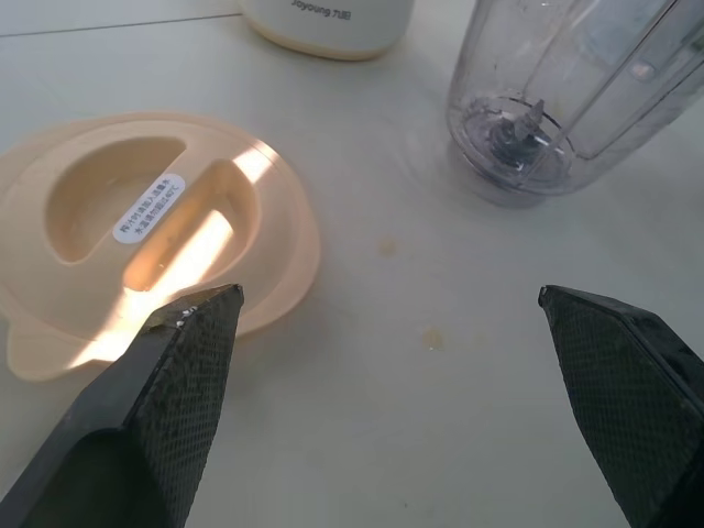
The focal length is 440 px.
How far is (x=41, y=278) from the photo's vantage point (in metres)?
0.148

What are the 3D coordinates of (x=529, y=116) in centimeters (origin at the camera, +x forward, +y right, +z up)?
(21.8, 9.1, 7.5)

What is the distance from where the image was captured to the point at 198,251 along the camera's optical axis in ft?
0.598

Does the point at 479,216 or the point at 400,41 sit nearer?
the point at 479,216

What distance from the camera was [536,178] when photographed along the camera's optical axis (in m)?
0.236

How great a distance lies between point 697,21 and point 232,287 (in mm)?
181

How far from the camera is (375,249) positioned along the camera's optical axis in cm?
21.7

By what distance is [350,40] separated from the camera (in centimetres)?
28.6

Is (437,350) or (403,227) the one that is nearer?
(437,350)

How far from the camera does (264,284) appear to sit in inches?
6.72

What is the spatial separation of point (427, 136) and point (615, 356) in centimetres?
22.9

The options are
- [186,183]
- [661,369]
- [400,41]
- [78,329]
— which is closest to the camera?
[661,369]

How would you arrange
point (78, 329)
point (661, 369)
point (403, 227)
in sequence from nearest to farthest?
point (661, 369)
point (78, 329)
point (403, 227)

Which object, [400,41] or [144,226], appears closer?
[144,226]

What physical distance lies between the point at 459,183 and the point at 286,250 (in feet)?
0.430

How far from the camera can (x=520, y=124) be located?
0.224m

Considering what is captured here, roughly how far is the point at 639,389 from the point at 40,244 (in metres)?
0.180

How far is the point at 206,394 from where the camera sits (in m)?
0.077

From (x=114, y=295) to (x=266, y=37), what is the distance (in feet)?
0.721

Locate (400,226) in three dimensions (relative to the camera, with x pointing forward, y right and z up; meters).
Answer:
(0.232, 0.027, 0.021)

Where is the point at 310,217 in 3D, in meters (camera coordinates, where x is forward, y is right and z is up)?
(0.195, -0.017, 0.021)

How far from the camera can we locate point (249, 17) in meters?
0.288

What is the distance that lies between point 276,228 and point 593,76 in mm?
148
